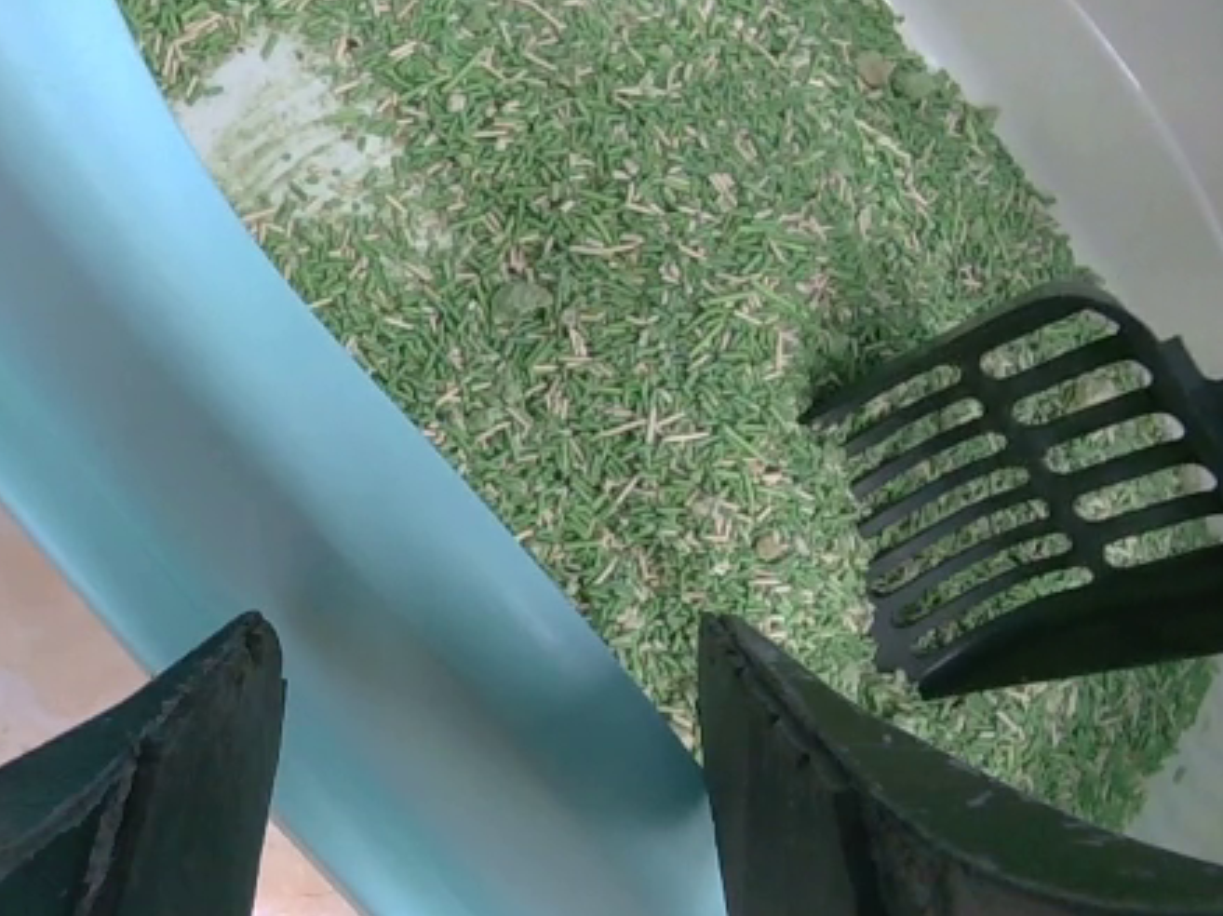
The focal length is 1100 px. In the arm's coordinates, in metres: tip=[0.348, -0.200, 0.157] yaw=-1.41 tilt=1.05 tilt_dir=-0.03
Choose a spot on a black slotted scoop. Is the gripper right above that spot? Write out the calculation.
Black slotted scoop: pixel (1073, 509)
Spot straight below the gripper: (490, 644)
Gap right in the picture ≈ 0.181 m
Gap up in the picture ≈ 0.036 m
Picture right, in the arm's axes = (cos(yaw), sin(yaw)) = (cos(-1.41), sin(-1.41)) = (0.160, -0.987)
Picture up, in the arm's axes = (-sin(yaw), cos(yaw)) = (0.987, 0.160)
Move = gap right · picture right + gap up · picture up = 0.181 · (0.160, -0.987) + 0.036 · (0.987, 0.160) = (0.064, -0.173) m
Target = tip + move = (0.348, -0.200) + (0.064, -0.173) = (0.412, -0.373) m
Length of the move = √(0.064² + (-0.173)²) = 0.184 m
Lined up (within 0.02 m)? 0.184 ≥ 0.02, so no
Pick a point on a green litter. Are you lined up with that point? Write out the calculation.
Green litter: pixel (596, 154)
Spot straight below the gripper: (490, 644)
Gap right in the picture ≈ 0.068 m
Gap up in the picture ≈ 0.137 m
Picture right, in the arm's axes = (cos(yaw), sin(yaw)) = (cos(-1.41), sin(-1.41)) = (0.160, -0.987)
Picture up, in the arm's axes = (-sin(yaw), cos(yaw)) = (0.987, 0.160)
Move = gap right · picture right + gap up · picture up = 0.068 · (0.160, -0.987) + 0.137 · (0.987, 0.160) = (0.146, -0.045) m
Target = tip + move = (0.348, -0.200) + (0.146, -0.045) = (0.494, -0.245) m
Length of the move = √(0.146² + (-0.045)²) = 0.153 m
Lined up (within 0.02 m)? 0.153 ≥ 0.02, so no
